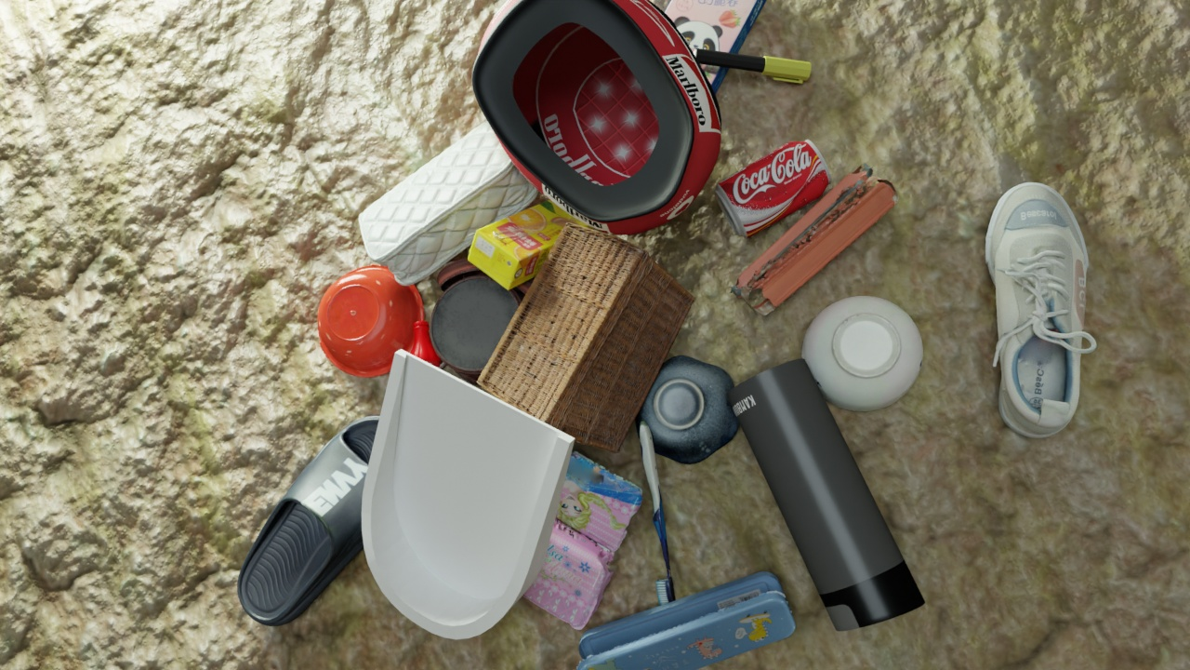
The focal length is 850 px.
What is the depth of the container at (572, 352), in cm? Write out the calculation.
Opposite edges: (640, 248), (544, 423)
True size across the view: about 19.4 cm
Size in the image = sqrt((640 - 544)^2 + (423 - 248)^2) = 200 px
Depth = focal length * true size / size in the image = 850 * 19.4 / 200 = 82.5 cm
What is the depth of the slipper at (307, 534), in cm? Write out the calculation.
Opposite edges: (378, 417), (242, 607)
True size across the view: about 24.6 cm
Size in the image = sqrt((378 - 242)^2 + (607 - 417)^2) = 234 px
Depth = focal length * true size / size in the image = 850 * 24.6 / 234 = 89.4 cm
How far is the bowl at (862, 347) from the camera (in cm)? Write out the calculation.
Opposite edges: (801, 354), (922, 354)
True size across the view: about 11.6 cm
Size in the image = 922 - 801 = 121 px
Depth = focal length * true size / size in the image = 850 * 11.6 / 121 = 81.5 cm
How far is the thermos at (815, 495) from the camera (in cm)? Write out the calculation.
Opposite edges: (761, 371), (883, 621)
True size across the view: about 25.8 cm
Size in the image = sqrt((883 - 761)^2 + (621 - 371)^2) = 278 px
Depth = focal length * true size / size in the image = 850 * 25.8 / 278 = 78.9 cm
